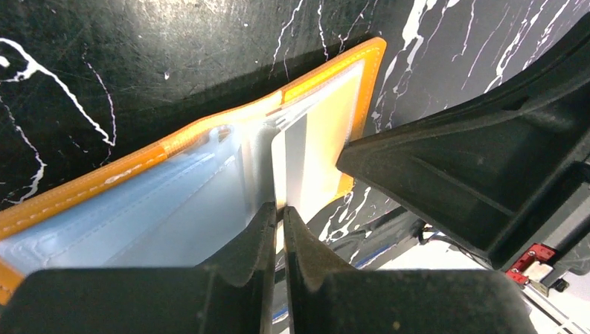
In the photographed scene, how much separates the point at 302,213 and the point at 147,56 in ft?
0.397

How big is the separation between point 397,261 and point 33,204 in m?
0.478

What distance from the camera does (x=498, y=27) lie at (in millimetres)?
202

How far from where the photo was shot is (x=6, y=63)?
0.068 meters

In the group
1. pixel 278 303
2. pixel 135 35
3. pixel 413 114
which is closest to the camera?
pixel 135 35

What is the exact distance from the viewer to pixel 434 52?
174mm

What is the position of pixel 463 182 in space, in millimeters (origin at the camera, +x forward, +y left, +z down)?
(144, -74, 7)

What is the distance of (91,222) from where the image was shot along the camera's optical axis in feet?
0.316

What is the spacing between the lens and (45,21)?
6.7cm

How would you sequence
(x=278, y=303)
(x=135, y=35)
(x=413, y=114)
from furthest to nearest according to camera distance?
(x=278, y=303), (x=413, y=114), (x=135, y=35)

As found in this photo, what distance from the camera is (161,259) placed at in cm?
12.8

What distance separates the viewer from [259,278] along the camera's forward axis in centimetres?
6.5

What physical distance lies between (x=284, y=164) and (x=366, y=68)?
54mm

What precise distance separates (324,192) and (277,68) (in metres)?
0.088

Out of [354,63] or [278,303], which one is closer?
[354,63]

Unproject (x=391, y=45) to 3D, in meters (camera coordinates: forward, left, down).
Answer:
(0.148, -0.044, -0.055)

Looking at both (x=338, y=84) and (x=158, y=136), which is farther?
(x=338, y=84)

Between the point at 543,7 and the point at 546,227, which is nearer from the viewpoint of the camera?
the point at 546,227

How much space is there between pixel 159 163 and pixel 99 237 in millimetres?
31

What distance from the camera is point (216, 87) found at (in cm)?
10.5

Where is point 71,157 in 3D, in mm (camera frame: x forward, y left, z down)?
(89, 64, -3)

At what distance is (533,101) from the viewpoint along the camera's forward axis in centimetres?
11.8

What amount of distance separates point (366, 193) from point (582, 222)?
0.136m
